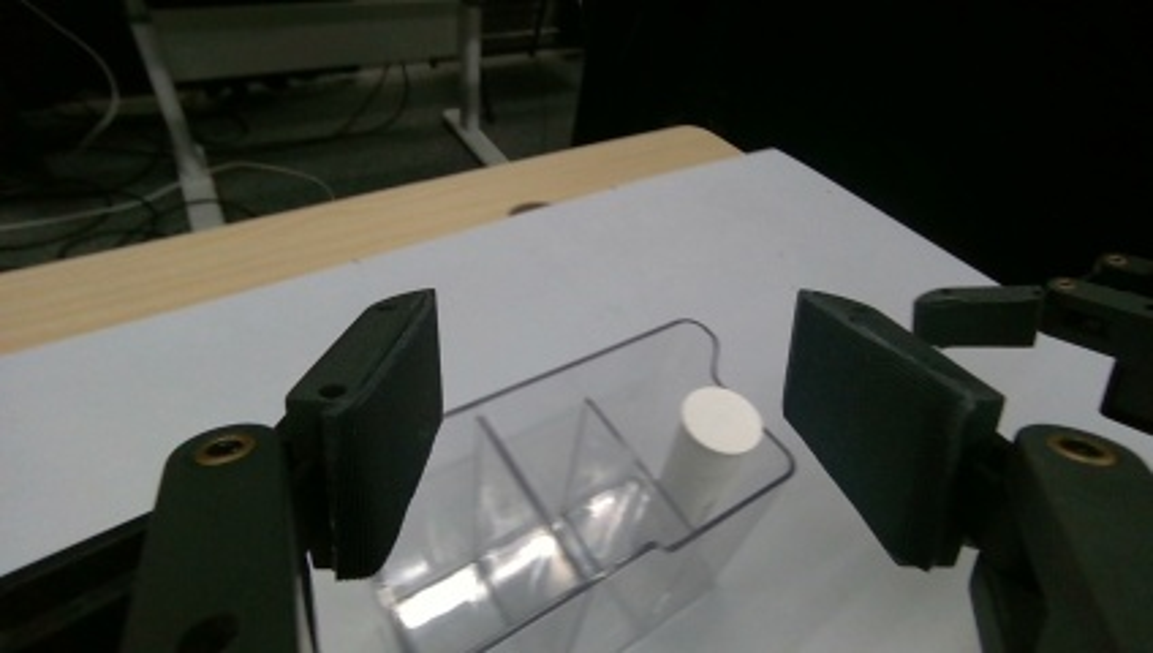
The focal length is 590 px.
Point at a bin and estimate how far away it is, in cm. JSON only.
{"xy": [545, 572], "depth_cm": 24.0}
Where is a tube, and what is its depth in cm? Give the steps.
Position in the image: (713, 436)
Endpoints: (678, 436), (736, 471)
Span in the image = sqrt((736 - 678)**2 + (471 - 436)**2) = 68 px
Physical span ~ 2.1 cm
Distance from the camera = focal length * physical span / span in the image = 590 * 2.1 / 68 = 18.2 cm
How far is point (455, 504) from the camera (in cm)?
20.1
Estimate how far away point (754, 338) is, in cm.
35.8
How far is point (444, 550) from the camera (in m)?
0.228
